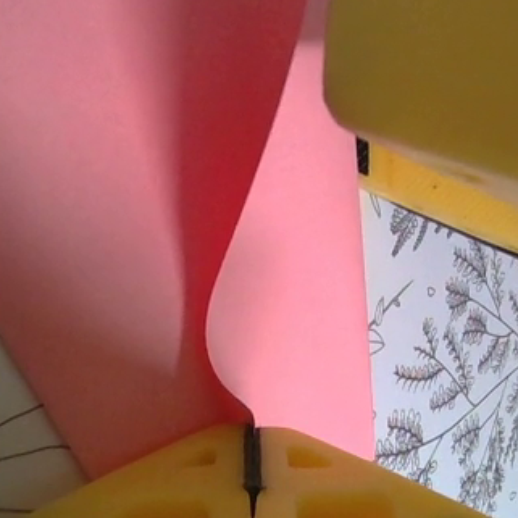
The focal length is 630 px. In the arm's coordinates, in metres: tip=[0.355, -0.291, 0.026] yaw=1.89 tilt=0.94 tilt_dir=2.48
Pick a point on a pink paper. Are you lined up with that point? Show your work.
Pink paper: pixel (113, 139)
Where the gripper would land if it went straight down: (207, 445)
Offset right in the picture ~ -0.022 m
Offset up in the picture ~ 0.046 m
Picture right, in the arm's axes = (cos(yaw), sin(yaw)) = (cos(1.89), sin(1.89)) = (-0.314, 0.949)
Picture up, in the arm's axes = (-sin(yaw), cos(yaw)) = (-0.949, -0.314)
Move = offset right * picture right + offset up * picture up = -0.022 * (-0.314, 0.949) + 0.046 * (-0.949, -0.314) = (-0.037, -0.035) m
Goal = tip + move = (0.355, -0.291) + (-0.037, -0.035) = (0.318, -0.326) m
Length of the move = sqrt((-0.037)**2 + (-0.035)**2) = 0.051 m
Lined up (within 0.02 m)? 0.051 >= 0.02, so no
